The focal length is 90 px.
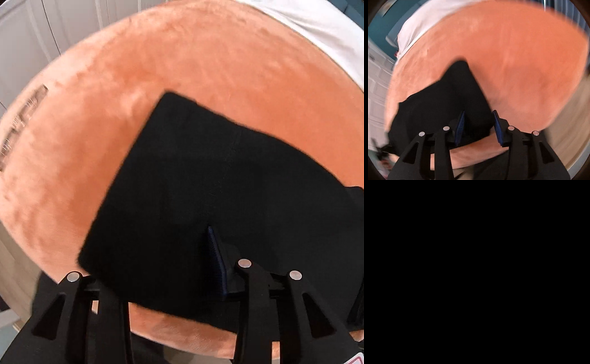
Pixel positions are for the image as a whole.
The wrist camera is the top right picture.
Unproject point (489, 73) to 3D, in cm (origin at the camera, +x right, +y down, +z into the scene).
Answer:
(2.6, -3.7, 18.8)

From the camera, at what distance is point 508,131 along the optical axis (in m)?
0.07

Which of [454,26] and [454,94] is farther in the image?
[454,26]

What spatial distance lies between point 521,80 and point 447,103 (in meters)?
0.16

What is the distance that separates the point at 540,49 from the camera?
6.42 inches

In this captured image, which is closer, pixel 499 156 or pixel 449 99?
pixel 499 156

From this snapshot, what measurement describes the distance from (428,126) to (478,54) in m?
0.23

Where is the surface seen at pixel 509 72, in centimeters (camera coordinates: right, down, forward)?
(6.8, -3.8, 17.2)

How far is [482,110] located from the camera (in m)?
0.12

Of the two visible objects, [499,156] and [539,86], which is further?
[539,86]

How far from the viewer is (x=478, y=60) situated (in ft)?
0.71

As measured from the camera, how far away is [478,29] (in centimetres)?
29.1

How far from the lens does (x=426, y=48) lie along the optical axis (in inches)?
16.48

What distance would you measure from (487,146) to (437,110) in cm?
13.3

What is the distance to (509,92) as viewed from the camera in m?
0.16

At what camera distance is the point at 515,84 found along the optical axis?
158 mm

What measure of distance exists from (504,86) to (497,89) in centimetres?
1.6

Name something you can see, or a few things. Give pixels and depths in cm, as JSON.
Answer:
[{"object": "pants", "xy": [445, 99], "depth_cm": 18.1}]
